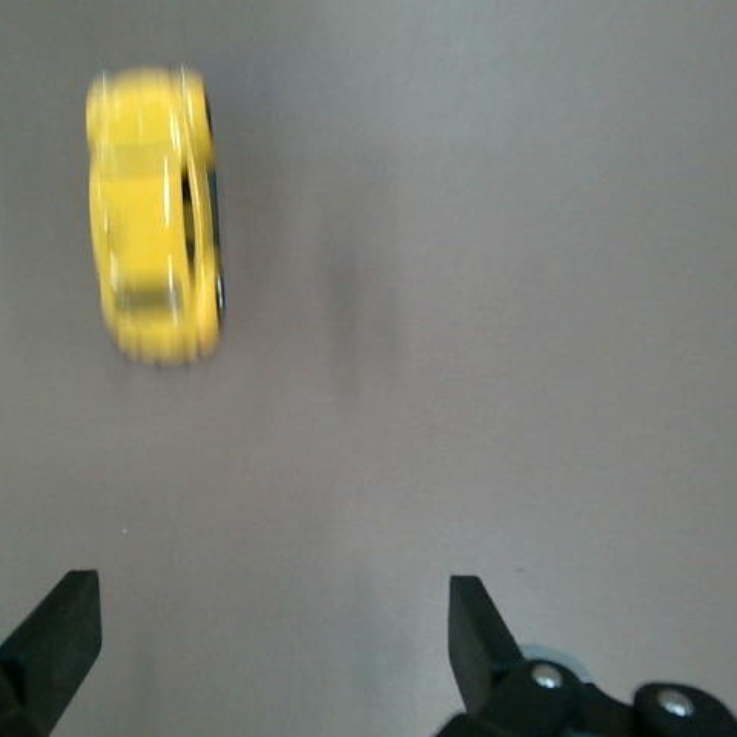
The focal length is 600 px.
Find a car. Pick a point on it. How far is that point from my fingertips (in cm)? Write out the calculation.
Where the fingertips would meet: pixel (279, 587), depth ≈ 16.4 cm
Car: pixel (154, 215), depth ≈ 19.2 cm
Ahead = object depth - fingertip depth = 19.2 - 16.4 = 2.8 cm
Right of the fingertips ≈ -4.2 cm
Down from the fingertips ≈ -11.0 cm
Distance = √(ahead² + right² + down²) = √(2.8² + (-4.2)² + (-11.0)²) = 12.1 cm
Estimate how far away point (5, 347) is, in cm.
25.5
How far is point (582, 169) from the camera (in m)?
0.237
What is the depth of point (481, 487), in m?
0.247
